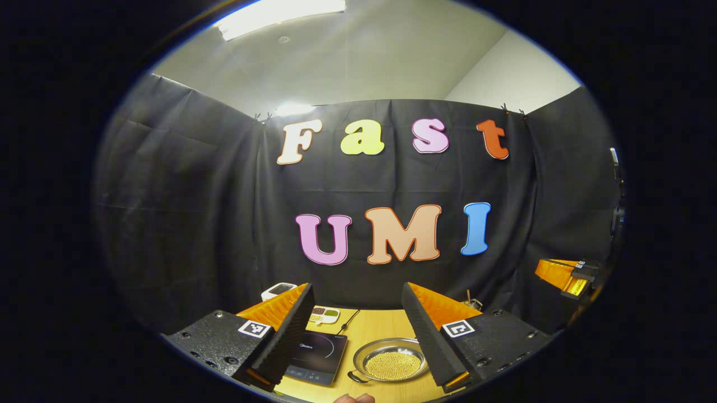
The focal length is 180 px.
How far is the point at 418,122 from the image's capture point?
819 mm

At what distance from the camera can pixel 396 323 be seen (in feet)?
2.19

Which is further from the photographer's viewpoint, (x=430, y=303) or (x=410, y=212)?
(x=410, y=212)

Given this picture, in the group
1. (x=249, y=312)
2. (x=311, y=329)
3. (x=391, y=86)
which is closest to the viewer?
(x=249, y=312)

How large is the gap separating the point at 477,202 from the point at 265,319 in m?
0.93

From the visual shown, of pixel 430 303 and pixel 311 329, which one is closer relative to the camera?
pixel 430 303

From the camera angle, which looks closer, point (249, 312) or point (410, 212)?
point (249, 312)

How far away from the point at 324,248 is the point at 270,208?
42.4 cm

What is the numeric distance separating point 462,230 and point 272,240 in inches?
41.40

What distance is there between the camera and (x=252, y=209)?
1.00 m

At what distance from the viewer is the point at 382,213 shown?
81.8cm

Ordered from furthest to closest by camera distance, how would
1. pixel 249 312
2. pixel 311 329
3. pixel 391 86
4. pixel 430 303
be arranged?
pixel 391 86
pixel 311 329
pixel 430 303
pixel 249 312

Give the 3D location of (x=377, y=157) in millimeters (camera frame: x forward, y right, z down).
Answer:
(859, 90, -260)

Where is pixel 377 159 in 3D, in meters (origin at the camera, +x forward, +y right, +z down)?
(0.858, 0.089, -0.246)

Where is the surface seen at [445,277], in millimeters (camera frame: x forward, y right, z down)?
(773, 446, 439)

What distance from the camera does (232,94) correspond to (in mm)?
1681

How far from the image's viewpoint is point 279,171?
3.223 feet

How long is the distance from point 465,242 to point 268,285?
1212 millimetres

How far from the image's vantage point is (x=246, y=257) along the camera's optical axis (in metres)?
0.90

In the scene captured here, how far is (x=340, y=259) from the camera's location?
87.1 centimetres

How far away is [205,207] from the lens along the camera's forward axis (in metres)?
0.67

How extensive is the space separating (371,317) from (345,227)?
1.844ft

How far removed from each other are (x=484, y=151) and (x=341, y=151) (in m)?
0.77
